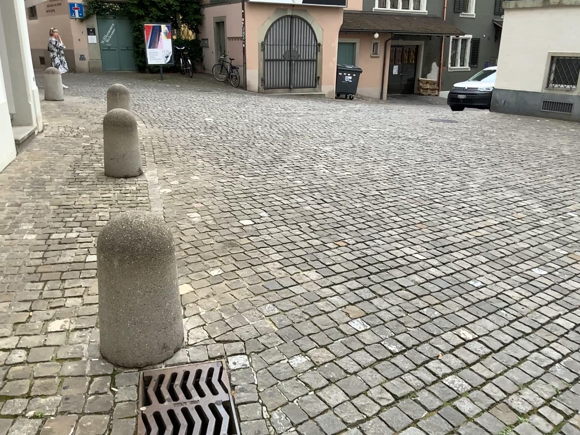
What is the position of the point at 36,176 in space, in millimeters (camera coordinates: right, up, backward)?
(-2563, 422, -4961)

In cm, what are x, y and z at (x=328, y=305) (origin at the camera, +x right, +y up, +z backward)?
(26, -52, -284)

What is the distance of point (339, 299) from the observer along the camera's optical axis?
2928mm

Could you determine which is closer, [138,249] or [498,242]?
[138,249]

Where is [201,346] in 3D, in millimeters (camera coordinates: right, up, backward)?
(-416, -642, -2398)

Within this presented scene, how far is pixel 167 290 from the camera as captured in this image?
2234 millimetres

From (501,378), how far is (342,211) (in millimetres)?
2422

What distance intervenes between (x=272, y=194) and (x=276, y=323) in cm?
242

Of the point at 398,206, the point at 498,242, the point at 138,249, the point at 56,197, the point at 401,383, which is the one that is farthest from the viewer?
the point at 398,206

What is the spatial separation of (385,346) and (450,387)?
38cm

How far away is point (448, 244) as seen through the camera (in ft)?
12.9

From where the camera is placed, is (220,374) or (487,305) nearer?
(220,374)

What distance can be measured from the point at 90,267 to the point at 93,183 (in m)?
1.92

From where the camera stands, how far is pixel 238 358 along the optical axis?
2.33m

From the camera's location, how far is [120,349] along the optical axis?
2250 mm

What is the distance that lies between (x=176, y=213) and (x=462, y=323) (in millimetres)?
2469

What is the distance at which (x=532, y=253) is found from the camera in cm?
391

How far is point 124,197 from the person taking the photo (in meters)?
4.45

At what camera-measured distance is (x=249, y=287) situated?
117 inches

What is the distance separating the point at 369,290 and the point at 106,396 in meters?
1.68

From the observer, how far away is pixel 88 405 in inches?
77.4

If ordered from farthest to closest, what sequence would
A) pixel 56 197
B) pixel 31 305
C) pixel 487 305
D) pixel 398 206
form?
1. pixel 398 206
2. pixel 56 197
3. pixel 487 305
4. pixel 31 305

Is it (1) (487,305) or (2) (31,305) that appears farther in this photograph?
(1) (487,305)
